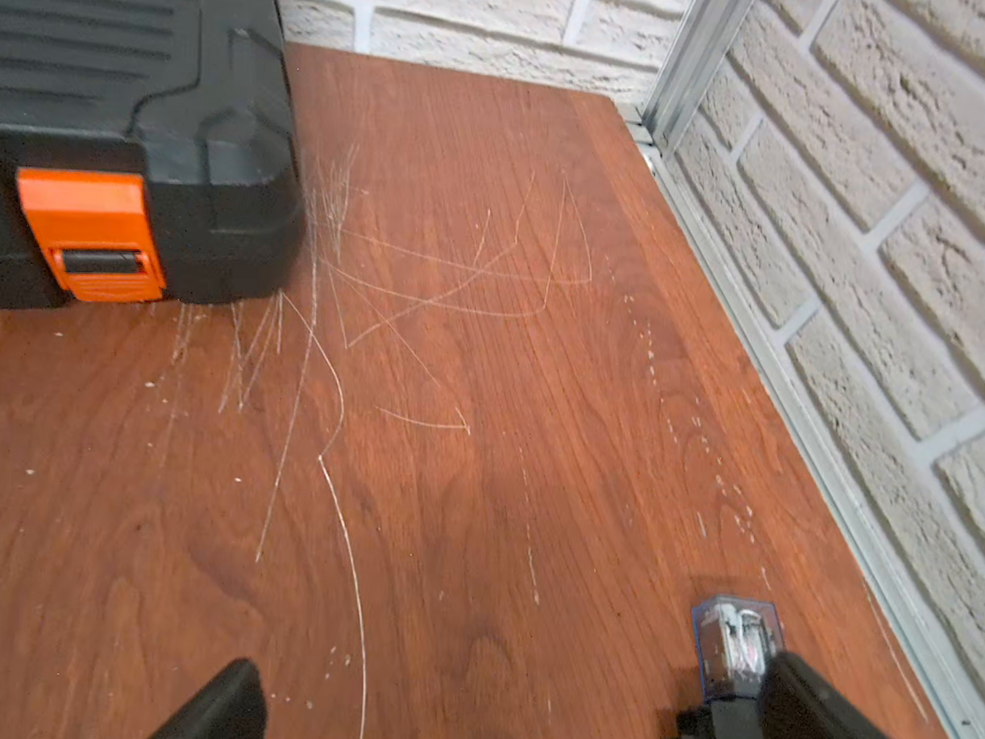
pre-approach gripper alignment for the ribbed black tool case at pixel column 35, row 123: left 155 mm; up 78 mm
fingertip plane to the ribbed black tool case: 125 mm
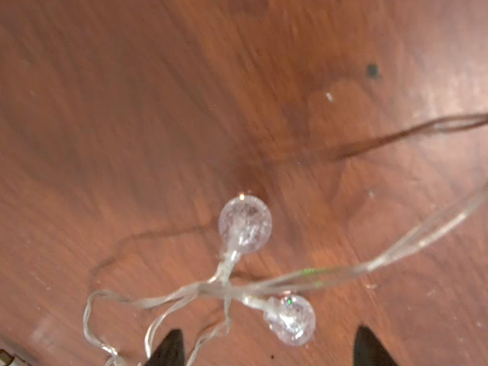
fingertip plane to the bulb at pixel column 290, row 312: 30 mm
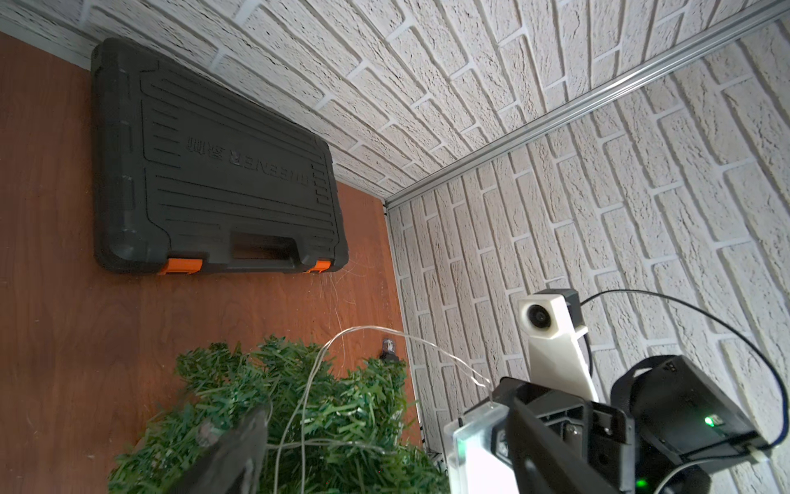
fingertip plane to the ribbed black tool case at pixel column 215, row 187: 321 mm
